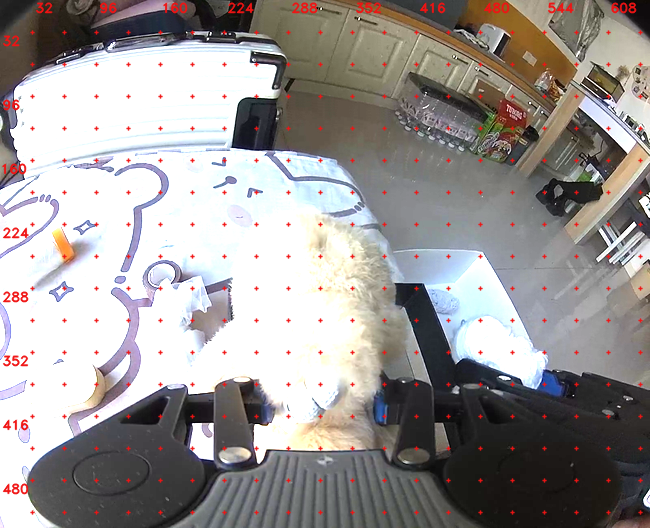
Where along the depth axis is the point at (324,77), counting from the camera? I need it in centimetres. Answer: About 106.6 centimeters from the camera.
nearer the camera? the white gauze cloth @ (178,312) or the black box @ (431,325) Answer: the white gauze cloth
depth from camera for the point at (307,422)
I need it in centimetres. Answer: Around 9.5 centimeters.
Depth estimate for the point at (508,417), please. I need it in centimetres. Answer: Close to 7.3 centimeters.
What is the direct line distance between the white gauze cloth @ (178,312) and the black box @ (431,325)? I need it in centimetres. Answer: Just about 24.2 centimeters.
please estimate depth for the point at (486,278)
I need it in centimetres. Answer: It's roughly 58.7 centimeters from the lens.
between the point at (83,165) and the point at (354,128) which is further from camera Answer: The point at (354,128) is the farther one.
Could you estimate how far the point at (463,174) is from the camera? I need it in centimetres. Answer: Close to 109.5 centimeters.
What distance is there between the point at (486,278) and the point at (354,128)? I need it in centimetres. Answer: It comes to 77.8 centimeters.
